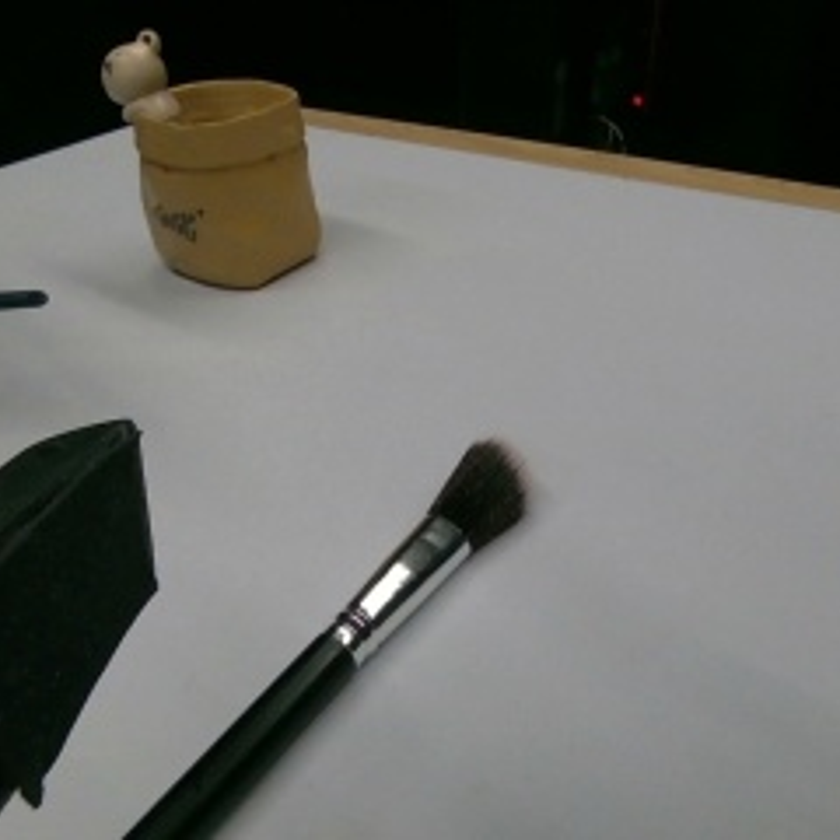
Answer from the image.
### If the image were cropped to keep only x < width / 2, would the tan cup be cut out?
No

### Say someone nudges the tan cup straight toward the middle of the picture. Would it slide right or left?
Right

